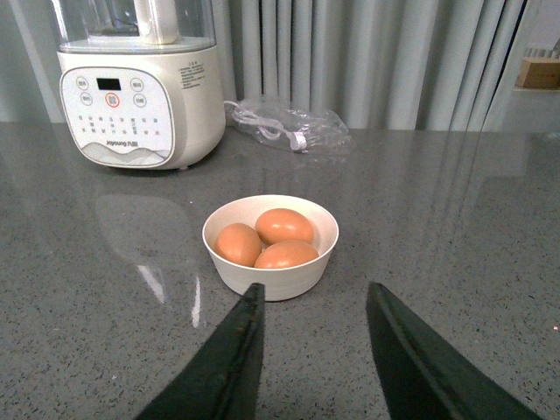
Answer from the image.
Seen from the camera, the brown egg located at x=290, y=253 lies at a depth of 11.1 inches.
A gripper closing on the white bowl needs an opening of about 4.3 inches.
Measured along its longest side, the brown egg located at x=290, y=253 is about 1.9 inches.
